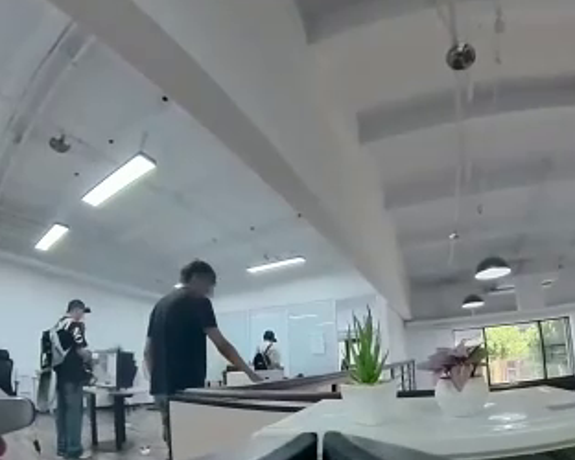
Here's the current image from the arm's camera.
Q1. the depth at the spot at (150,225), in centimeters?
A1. 519.2 cm.

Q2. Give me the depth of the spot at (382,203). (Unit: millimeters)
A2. 4196 mm.

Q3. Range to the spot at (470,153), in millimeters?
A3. 3285 mm.

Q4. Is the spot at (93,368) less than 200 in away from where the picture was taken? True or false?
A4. True.

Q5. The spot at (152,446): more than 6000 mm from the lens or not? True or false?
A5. False.

